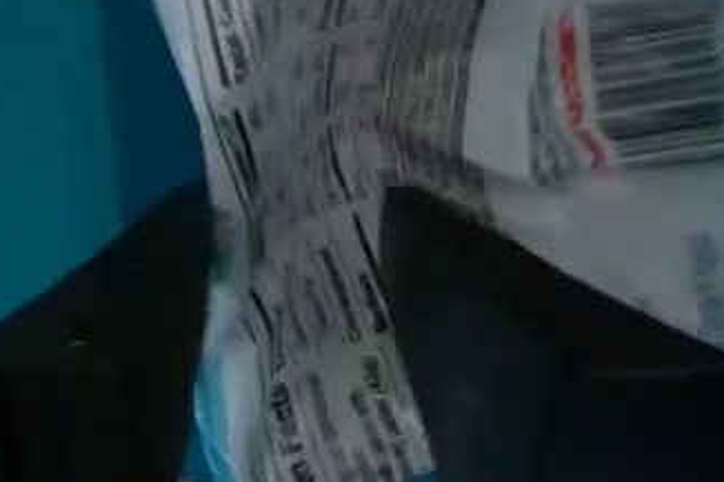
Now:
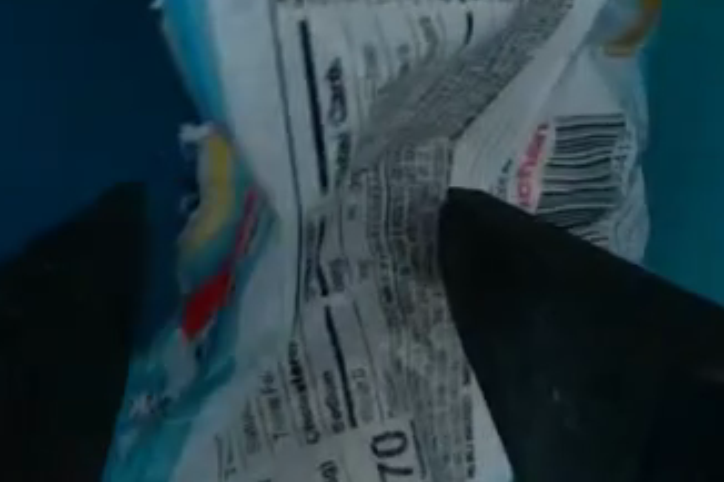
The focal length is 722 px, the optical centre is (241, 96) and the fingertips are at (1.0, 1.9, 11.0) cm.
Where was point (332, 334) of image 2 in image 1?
[361, 237]
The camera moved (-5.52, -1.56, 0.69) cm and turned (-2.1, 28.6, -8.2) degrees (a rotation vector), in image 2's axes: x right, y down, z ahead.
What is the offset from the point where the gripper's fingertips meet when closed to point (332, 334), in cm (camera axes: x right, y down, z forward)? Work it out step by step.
In image 1: (361, 237)
Lens distortion: small
Corrected for the turn = (361, 237) rotated by (2.1, -28.6, 8.2) degrees = (-29, 205)
Disparity in x = -29 - 332 = -361 px
Pixels from centre = -29 - 241 = -270 px
Depth = (focal length * move right - pixels from centre * move ahead) / disparity = (722 * (-5.52) - (-270) * 0.69) / (-361) = (-3985.44 - (-186.3)) / (-361) = -3799.14 / (-361) = 10.5 cm
Right of the camera = (x - centre x) * depth / focal length = (332 - 241) * 10.5 / 722 = 1.3 cm
Down from the camera = (y - centre y) * depth / focal length = (334 - 96) * 10.5 / 722 = 3.5 cm
Offset = (right, down, depth) - fingertips = (1.3, 3.5, 10.5) - (1.0, 1.9, 11.0) = (0.3, 1.6, -0.5) cm
Would the fingertips close on that exact spot? maybe
